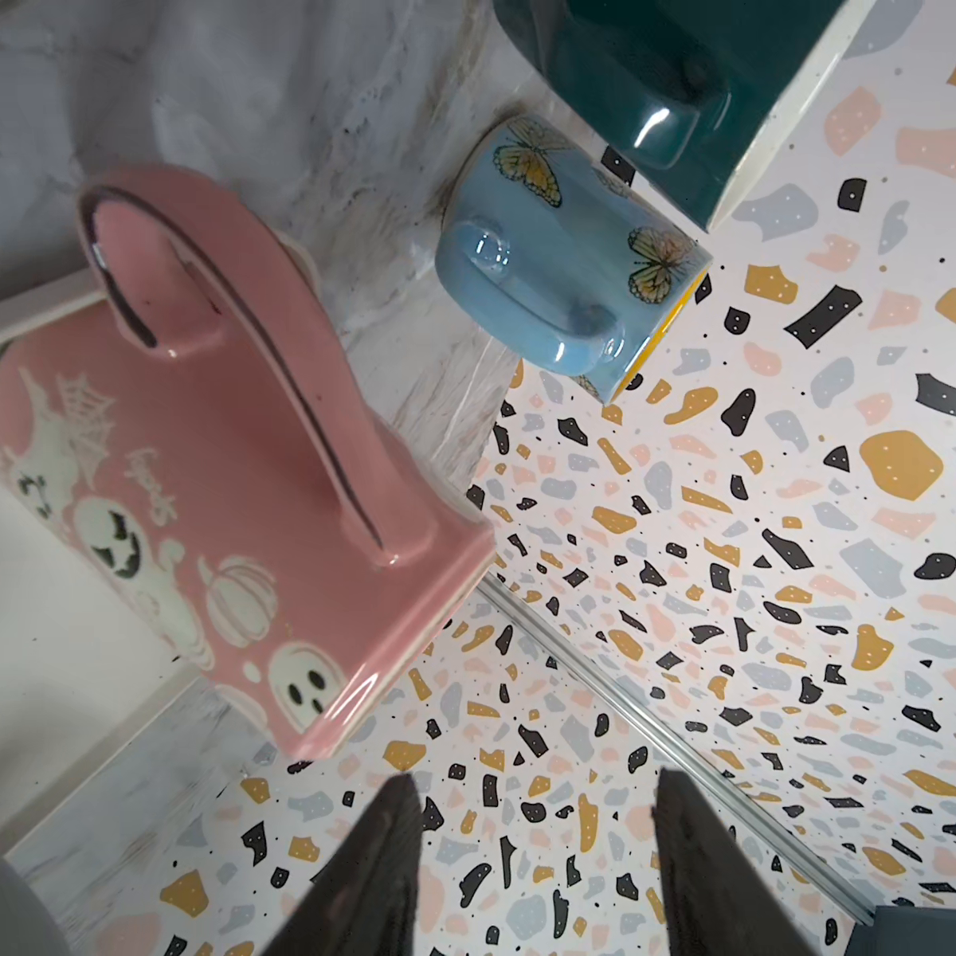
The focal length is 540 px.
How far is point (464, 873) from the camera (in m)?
0.792
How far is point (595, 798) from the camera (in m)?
0.897
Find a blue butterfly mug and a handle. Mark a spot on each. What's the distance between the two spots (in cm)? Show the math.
Blue butterfly mug: at (566, 264), depth ≈ 23.7 cm
Handle: at (237, 267), depth ≈ 10.4 cm
Offset in the image plane ≈ 8.9 cm
Depth offset = 23.7 - 10.4 = 13.3 cm
Total distance = √(offset in the image plane² + depth offset²) = √(8.9² + 13.3²) = 16.0 cm
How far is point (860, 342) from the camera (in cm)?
40.7
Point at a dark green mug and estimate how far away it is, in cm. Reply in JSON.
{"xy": [656, 101], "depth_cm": 13.4}
